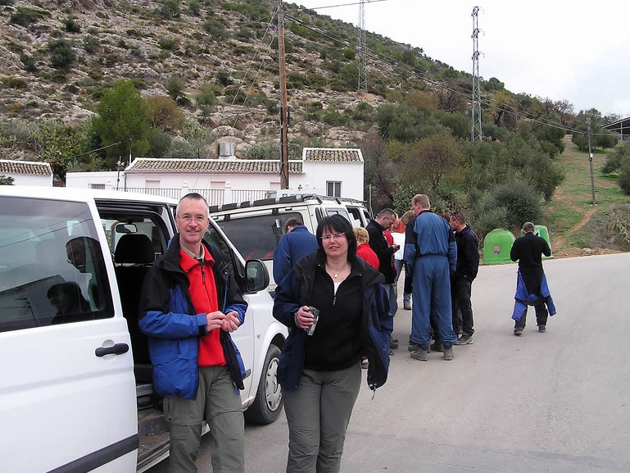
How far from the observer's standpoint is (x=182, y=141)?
42.5m

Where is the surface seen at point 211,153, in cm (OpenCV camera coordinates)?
(-834, -669, 4240)

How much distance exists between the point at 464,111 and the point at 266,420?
218 feet

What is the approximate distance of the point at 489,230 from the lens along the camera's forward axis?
2833cm

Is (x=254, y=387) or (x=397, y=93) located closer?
(x=254, y=387)

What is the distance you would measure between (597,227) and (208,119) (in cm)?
3848

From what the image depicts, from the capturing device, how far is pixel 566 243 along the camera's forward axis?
89.2ft

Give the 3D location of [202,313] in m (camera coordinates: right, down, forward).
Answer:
(-0.65, 0.44, 3.02)

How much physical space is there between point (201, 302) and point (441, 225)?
4.75 metres

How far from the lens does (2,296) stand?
2.35 meters

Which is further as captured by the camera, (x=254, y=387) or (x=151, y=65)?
(x=151, y=65)

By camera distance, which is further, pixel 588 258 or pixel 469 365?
pixel 588 258

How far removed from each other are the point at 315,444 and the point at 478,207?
29.4 m

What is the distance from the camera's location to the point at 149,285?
2.93 metres

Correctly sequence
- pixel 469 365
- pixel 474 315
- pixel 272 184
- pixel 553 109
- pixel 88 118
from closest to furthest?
pixel 469 365 → pixel 474 315 → pixel 272 184 → pixel 88 118 → pixel 553 109

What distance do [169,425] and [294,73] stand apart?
7566 centimetres

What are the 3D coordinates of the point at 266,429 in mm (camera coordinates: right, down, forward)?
(-456, 1814, 4949)

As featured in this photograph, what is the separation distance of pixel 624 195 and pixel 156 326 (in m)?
46.4

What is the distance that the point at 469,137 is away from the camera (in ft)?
181

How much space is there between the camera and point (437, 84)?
74.1 meters

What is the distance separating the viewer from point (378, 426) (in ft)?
16.5

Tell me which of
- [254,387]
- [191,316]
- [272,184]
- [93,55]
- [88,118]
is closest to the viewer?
[191,316]

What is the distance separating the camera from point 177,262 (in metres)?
2.98
